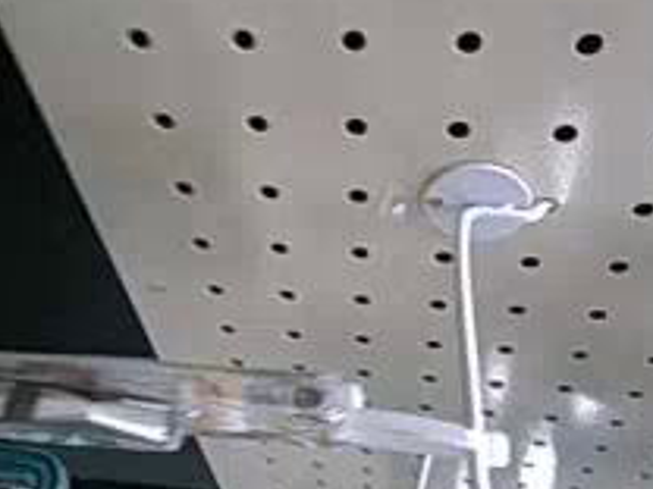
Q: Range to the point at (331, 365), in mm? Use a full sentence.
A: The point at (331, 365) lies at roughly 309 mm from the camera.
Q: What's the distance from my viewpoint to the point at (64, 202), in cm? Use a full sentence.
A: From where the picture was taken, the point at (64, 202) is about 26.8 cm away.
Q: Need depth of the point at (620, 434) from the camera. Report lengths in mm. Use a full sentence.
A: Looking through the camera, the point at (620, 434) is about 327 mm away.
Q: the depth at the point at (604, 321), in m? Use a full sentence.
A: The z-distance from the camera to the point at (604, 321) is 0.256 m.
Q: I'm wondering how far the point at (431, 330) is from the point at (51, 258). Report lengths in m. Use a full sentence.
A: The Euclidean distance from the point at (51, 258) to the point at (431, 330) measures 0.172 m.
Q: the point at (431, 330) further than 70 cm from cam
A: No
